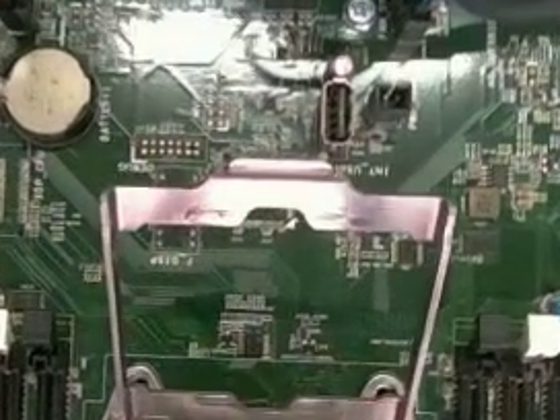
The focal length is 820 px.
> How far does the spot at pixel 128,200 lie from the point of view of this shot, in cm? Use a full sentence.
The camera sees the spot at pixel 128,200 at a depth of 13.9 centimetres.
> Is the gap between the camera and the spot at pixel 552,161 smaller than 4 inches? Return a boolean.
False
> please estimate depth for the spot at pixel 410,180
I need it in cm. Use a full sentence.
The z-distance from the camera to the spot at pixel 410,180 is 19.1 centimetres.
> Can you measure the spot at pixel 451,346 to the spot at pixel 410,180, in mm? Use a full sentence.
The spot at pixel 451,346 and the spot at pixel 410,180 sit about 39 millimetres from each other.
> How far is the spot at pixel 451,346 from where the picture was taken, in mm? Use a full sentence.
The depth of the spot at pixel 451,346 is 186 millimetres.
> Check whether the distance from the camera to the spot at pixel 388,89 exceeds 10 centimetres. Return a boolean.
True
